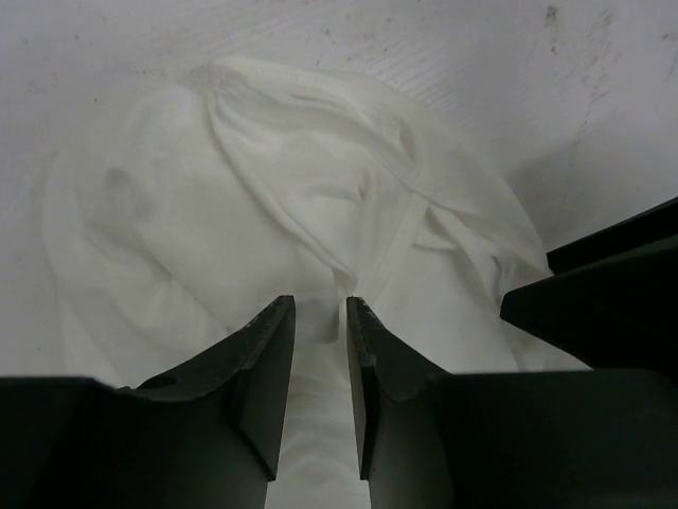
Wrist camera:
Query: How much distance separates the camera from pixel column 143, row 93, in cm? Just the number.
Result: 17.3
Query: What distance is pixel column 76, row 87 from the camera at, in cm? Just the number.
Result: 16.9
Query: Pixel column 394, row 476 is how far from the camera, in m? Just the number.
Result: 0.062
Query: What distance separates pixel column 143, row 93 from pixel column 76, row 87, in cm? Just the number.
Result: 2.6
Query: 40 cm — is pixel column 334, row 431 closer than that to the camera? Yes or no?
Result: Yes
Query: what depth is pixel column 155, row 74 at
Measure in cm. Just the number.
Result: 17.5
